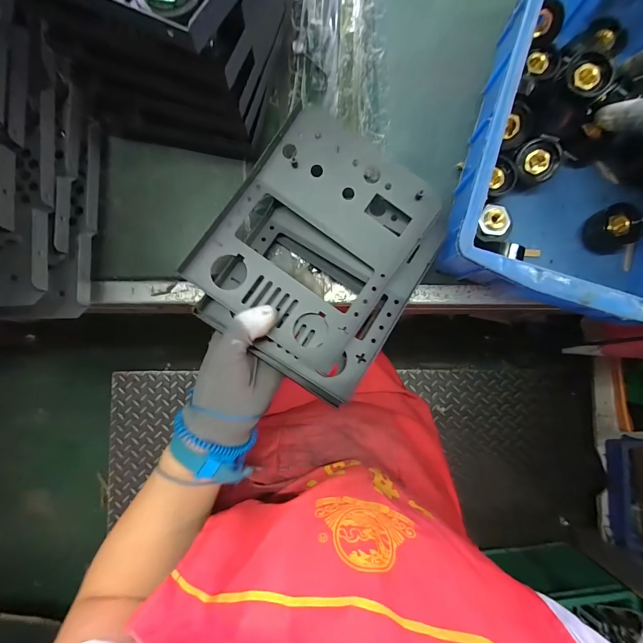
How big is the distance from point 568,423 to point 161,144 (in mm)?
1245

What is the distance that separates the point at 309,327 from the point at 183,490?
0.591ft

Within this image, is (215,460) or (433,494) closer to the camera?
(215,460)

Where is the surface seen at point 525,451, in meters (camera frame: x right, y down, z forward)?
(0.663, 0.423, 1.065)

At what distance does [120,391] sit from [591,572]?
140.5cm

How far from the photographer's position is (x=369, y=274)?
29.5cm

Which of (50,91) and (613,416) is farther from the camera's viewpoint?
(613,416)

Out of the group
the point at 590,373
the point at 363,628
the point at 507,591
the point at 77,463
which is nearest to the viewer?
the point at 363,628

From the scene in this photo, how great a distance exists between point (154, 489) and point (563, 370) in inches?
44.80

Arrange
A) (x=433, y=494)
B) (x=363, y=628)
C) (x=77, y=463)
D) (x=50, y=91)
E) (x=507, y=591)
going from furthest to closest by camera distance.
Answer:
(x=77, y=463)
(x=433, y=494)
(x=50, y=91)
(x=507, y=591)
(x=363, y=628)

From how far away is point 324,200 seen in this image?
0.961ft

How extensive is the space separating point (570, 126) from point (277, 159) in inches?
10.14

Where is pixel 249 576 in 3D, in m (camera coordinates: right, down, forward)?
(-0.049, 0.172, 0.222)

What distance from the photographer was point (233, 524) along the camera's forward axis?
272mm

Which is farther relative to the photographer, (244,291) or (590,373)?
(590,373)

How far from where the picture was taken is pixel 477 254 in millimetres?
240

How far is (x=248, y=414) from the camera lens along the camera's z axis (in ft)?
0.927

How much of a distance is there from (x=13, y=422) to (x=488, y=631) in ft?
4.764

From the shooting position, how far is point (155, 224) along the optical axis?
323 millimetres

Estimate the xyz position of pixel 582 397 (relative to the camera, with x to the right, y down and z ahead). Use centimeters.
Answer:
(78.6, 22.7, 98.6)

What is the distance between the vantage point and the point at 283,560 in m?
0.230

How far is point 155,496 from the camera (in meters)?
0.288

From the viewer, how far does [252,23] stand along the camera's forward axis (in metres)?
0.224
